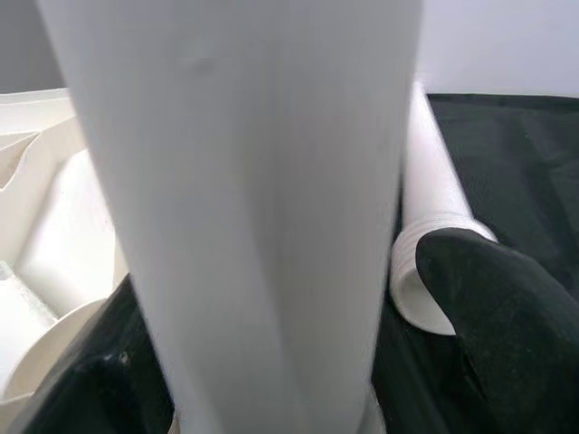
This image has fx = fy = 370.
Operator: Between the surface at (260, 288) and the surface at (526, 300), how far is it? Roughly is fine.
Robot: 2 in
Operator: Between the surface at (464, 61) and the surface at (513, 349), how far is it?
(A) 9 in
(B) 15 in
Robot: B
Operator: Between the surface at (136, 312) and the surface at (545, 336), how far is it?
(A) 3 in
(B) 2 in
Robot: A
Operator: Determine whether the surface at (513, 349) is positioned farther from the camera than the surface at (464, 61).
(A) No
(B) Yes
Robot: A
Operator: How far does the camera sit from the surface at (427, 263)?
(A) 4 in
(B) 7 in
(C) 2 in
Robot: A
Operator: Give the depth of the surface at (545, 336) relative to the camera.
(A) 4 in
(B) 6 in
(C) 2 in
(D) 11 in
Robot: C
